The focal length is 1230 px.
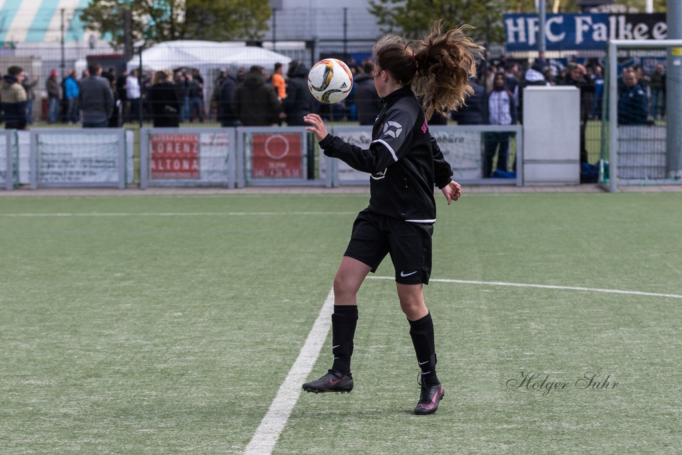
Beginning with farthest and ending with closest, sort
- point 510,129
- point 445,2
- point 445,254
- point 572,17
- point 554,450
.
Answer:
point 445,2, point 572,17, point 510,129, point 445,254, point 554,450

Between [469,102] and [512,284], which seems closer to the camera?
[512,284]

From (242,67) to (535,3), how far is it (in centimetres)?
3216

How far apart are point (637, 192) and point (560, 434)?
1319 centimetres

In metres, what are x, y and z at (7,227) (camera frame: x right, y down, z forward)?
(-3.90, 0.00, 14.38)

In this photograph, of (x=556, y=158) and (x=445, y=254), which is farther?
(x=556, y=158)

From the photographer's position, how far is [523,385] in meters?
6.24

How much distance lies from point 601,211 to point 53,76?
1878cm

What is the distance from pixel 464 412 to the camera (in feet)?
18.8

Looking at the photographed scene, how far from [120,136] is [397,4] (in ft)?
107

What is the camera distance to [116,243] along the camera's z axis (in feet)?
41.8

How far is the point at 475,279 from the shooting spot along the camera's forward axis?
9.90 meters

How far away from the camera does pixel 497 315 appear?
8.27 meters

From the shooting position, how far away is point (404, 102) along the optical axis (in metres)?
5.68

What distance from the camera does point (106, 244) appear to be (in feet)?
41.7

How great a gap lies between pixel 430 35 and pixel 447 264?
5.25 meters

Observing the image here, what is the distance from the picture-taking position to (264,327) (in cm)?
797

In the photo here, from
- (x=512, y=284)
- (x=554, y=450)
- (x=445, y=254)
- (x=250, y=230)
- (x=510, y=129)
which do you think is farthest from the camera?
(x=510, y=129)

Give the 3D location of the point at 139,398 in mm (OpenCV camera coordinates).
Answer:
(-1002, 848, 6104)

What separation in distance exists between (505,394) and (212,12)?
4176cm

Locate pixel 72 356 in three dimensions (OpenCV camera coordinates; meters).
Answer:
(-1.55, 0.75, 7.10)

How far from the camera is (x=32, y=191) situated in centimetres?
1922

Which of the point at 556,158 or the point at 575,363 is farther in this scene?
the point at 556,158
